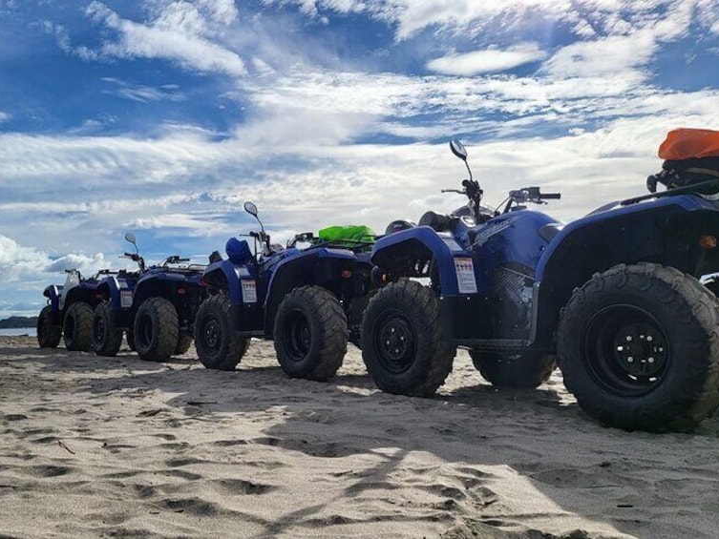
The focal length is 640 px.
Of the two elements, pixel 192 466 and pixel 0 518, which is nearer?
pixel 0 518

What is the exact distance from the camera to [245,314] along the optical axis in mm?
8853

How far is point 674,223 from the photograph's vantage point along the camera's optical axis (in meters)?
4.45

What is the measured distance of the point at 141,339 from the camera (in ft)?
37.0

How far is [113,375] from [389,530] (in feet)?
23.1

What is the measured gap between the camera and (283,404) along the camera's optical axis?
5361 millimetres

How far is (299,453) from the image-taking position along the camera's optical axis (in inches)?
139

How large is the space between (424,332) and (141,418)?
248cm

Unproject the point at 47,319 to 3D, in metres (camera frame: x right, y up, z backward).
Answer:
(-7.86, -1.25, -16.03)

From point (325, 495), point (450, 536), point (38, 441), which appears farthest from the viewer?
point (38, 441)

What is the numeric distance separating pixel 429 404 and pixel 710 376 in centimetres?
223

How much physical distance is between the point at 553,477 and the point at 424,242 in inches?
130

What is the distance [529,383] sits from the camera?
22.2ft

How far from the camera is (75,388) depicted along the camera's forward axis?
673 centimetres

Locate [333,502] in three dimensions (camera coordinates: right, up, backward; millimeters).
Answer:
(-106, -962, -2634)

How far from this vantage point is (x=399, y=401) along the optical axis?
5.50 metres

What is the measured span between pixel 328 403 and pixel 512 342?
1666mm

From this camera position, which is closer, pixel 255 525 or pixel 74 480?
pixel 255 525

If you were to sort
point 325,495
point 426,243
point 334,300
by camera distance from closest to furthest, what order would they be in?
point 325,495 → point 426,243 → point 334,300

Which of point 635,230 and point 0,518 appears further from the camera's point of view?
point 635,230

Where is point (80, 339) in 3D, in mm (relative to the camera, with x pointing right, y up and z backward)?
(-6064, -1517, -13860)

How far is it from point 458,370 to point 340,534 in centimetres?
678

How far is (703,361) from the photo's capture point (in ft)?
12.5
